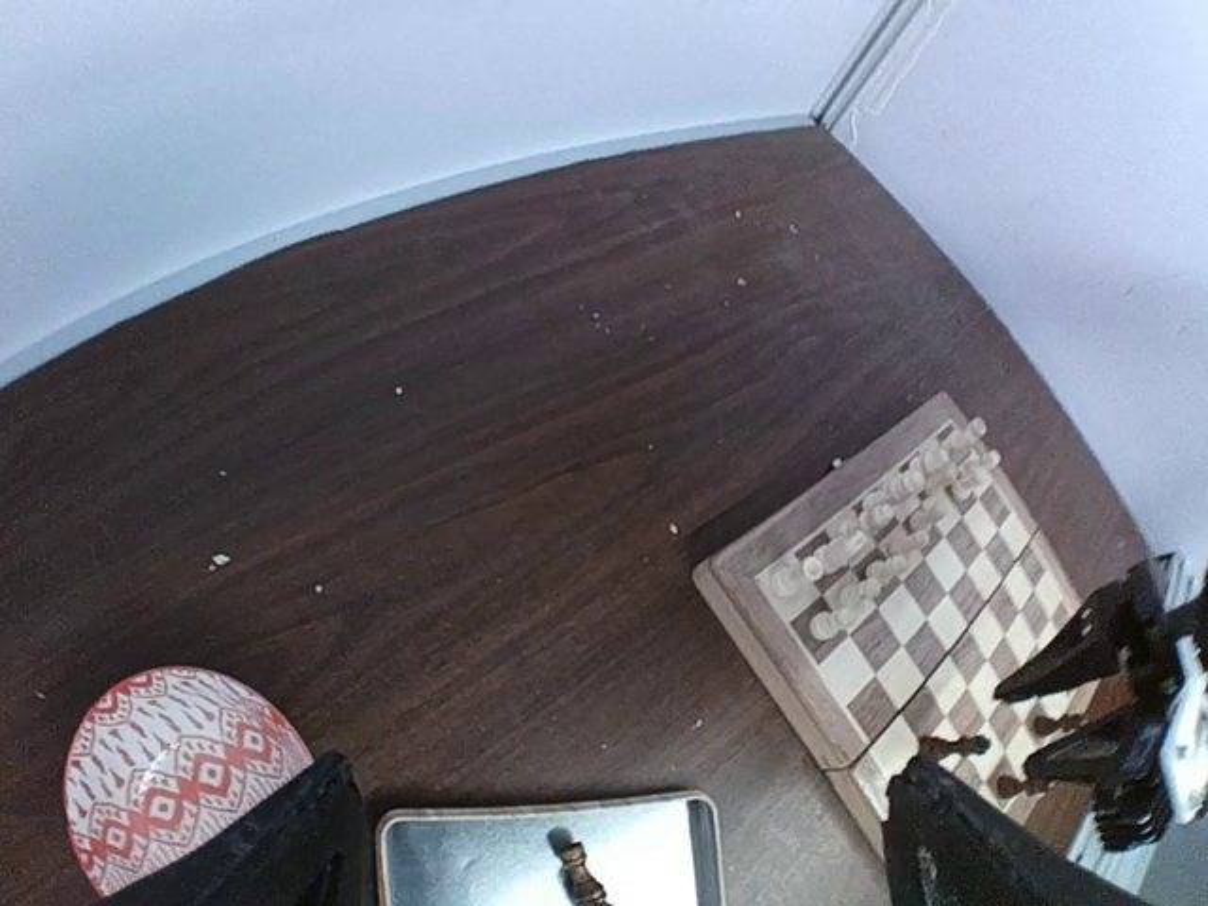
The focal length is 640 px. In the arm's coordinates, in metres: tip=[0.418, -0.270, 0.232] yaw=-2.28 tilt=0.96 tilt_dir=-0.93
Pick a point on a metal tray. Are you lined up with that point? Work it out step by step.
Metal tray: pixel (652, 844)
Where the gripper would land, going straight down: (489, 788)
Gap right in the picture ≈ 0.084 m
Gap up in the picture ≈ -0.027 m
Picture right, in the arm's axes = (cos(yaw), sin(yaw)) = (cos(-2.28), sin(-2.28)) = (-0.651, -0.759)
Picture up, in the arm's axes = (-sin(yaw), cos(yaw)) = (0.759, -0.651)
Move = gap right · picture right + gap up · picture up = 0.084 · (-0.651, -0.759) + (-0.027) · (0.759, -0.651) = (-0.075, -0.046) m
New position = tip + move = (0.418, -0.270) + (-0.075, -0.046) = (0.343, -0.316) m
Distance to move = √((-0.075)² + (-0.046)²) = 0.088 m
Lined up (within 0.02 m)? 0.088 ≥ 0.02, so no
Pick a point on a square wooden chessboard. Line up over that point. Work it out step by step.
Square wooden chessboard: pixel (984, 595)
Where the gripper would land, going straight down: (489, 788)
Gap right in the picture ≈ 0.330 m
Gap up in the picture ≈ 0.119 m
Picture right, in the arm's axes = (cos(yaw), sin(yaw)) = (cos(-2.28), sin(-2.28)) = (-0.651, -0.759)
Picture up, in the arm's axes = (-sin(yaw), cos(yaw)) = (0.759, -0.651)
Move = gap right · picture right + gap up · picture up = 0.330 · (-0.651, -0.759) + 0.119 · (0.759, -0.651) = (-0.125, -0.328) m
New position = tip + move = (0.418, -0.270) + (-0.125, -0.328) = (0.293, -0.598) m
Distance to move = √((-0.125)² + (-0.328)²) = 0.351 m
Lined up before moving (within 0.02 m)? 0.351 ≥ 0.02, so no
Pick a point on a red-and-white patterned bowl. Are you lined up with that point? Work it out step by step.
Red-and-white patterned bowl: pixel (178, 750)
Where the gripper would land, going straight down: (489, 788)
Gap right in the picture ≈ -0.149 m
Gap up in the picture ≈ -0.004 m
Picture right, in the arm's axes = (cos(yaw), sin(yaw)) = (cos(-2.28), sin(-2.28)) = (-0.651, -0.759)
Picture up, in the arm's axes = (-sin(yaw), cos(yaw)) = (0.759, -0.651)
Move = gap right · picture right + gap up · picture up = -0.149 · (-0.651, -0.759) + (-0.004) · (0.759, -0.651) = (0.094, 0.116) m
New position = tip + move = (0.418, -0.270) + (0.094, 0.116) = (0.512, -0.154) m
Distance to move = √(0.094² + 0.116²) = 0.149 m
Lined up (within 0.02 m)? 0.149 ≥ 0.02, so no
